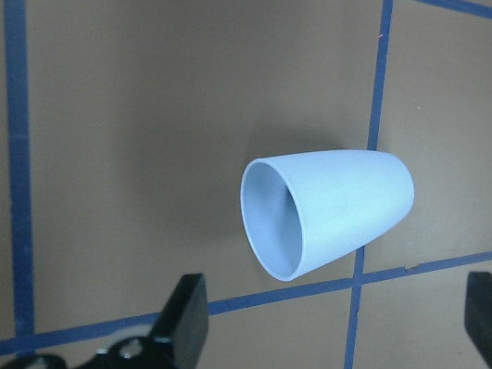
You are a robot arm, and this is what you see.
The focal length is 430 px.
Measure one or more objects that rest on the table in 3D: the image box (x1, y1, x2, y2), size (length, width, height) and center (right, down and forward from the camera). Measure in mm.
- light blue plastic cup: [241, 150, 414, 281], [111, 71, 79], [53, 3, 287] mm

